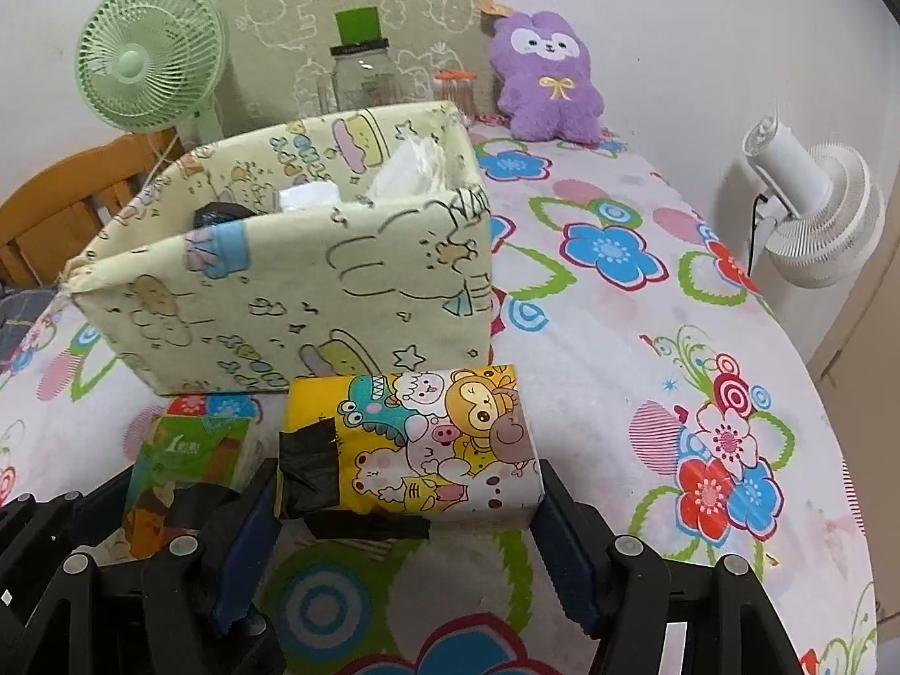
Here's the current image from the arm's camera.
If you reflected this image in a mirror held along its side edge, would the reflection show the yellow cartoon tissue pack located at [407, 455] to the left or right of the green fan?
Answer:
left
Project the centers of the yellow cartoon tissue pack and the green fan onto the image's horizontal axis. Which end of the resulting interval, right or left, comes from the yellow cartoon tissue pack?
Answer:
right
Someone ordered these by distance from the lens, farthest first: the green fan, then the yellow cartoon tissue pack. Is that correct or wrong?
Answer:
correct
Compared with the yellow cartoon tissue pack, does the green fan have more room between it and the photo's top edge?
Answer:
no
